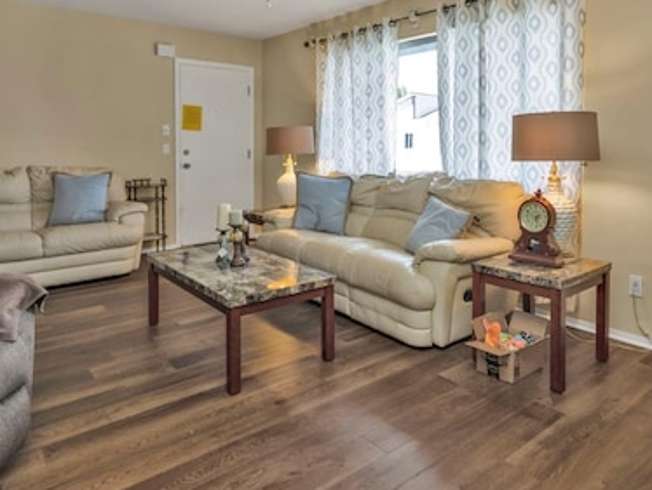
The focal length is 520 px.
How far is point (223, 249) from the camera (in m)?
2.947
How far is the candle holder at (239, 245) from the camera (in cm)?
293.0
